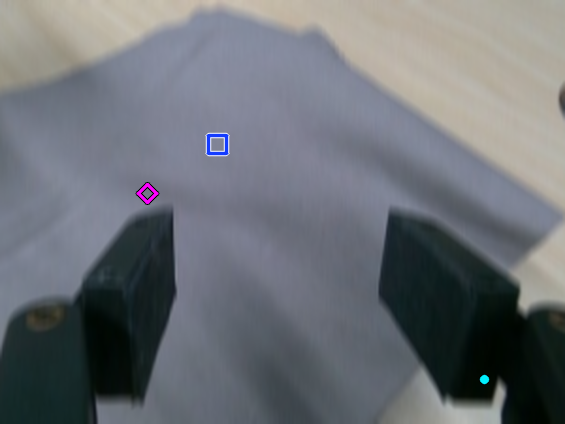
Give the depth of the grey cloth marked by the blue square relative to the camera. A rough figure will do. 21 cm
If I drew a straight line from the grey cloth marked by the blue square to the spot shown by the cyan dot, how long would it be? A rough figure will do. 16 cm
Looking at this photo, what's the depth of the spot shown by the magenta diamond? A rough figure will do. 19 cm
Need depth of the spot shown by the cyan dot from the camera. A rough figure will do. 8 cm
